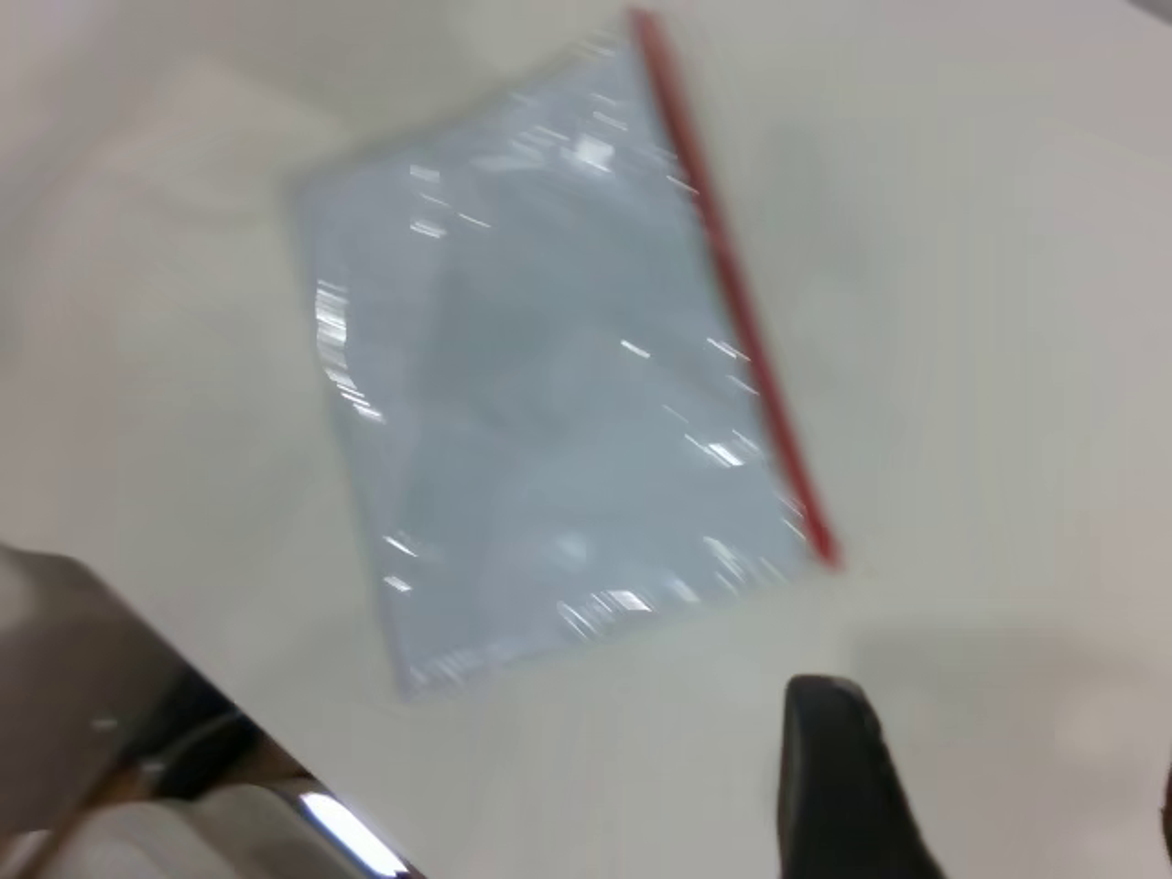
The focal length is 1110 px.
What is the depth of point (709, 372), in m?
0.575
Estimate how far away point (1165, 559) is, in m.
0.513
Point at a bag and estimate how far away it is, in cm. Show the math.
Pixel: (548, 367)
Edges: (444, 122), (621, 627)
Span in pixels = √((621 − 444)² + (627 − 122)²) = 535 px
True span ≈ 30.3 cm
Depth = focal length × true span / span in pixels = 1110 × 30.3 / 535 = 62.9 cm
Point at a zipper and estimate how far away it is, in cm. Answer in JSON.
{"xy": [740, 312], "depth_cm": 57.6}
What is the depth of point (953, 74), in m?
0.569
